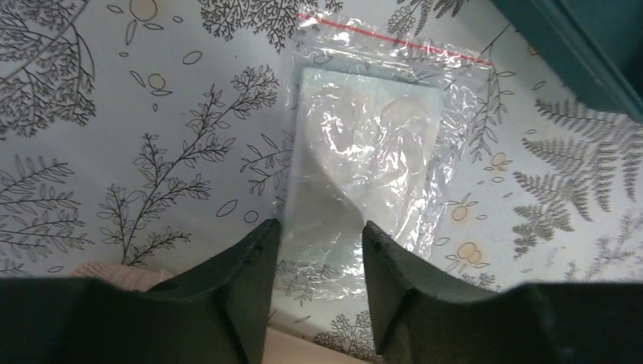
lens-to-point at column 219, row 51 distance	13cm
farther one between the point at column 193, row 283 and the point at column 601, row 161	the point at column 601, row 161
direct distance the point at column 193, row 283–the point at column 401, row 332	5cm
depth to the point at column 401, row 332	8cm
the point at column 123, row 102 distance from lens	12cm
